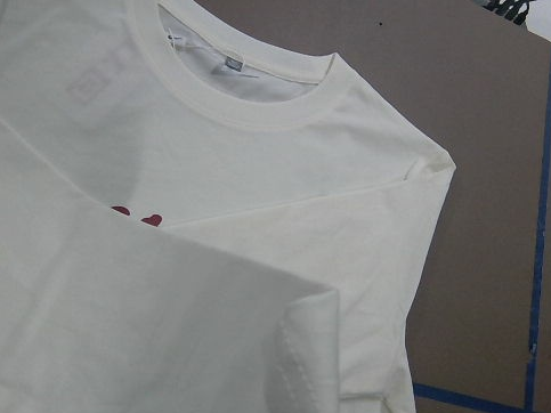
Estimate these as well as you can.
I'd like the distance from the camera to the collar @ column 235, row 87. In cm, please. Round it.
Answer: about 44 cm
Need depth of the surface at column 261, row 356 from the camera. In cm, please. Round it.
Answer: about 23 cm
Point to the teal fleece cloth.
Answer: This photo doesn't show any teal fleece cloth.
The surface at column 378, row 259 vs the surface at column 59, row 192: how much deeper into the scene is the first? In cm, please. Round it.
Answer: about 12 cm
